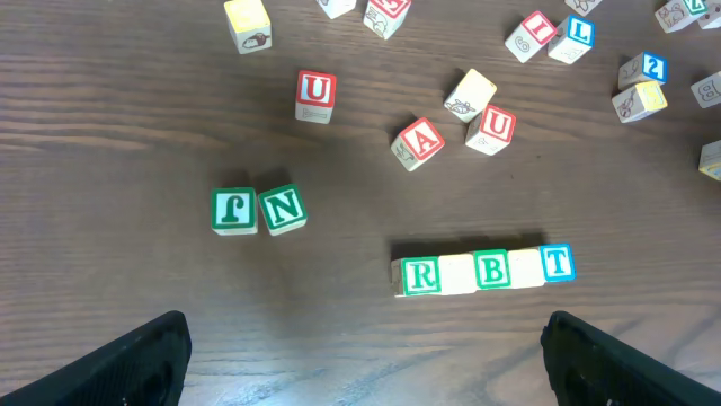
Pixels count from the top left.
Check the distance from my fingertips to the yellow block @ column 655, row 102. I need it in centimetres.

Roughly 41.7 centimetres.

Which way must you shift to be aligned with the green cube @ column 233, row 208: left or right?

Left.

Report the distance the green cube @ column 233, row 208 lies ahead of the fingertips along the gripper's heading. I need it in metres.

Roughly 0.163 metres.

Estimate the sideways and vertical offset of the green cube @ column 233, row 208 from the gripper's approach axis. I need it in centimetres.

Left: 9.2 centimetres, then down: 4.6 centimetres.

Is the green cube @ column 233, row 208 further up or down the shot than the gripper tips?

Up.

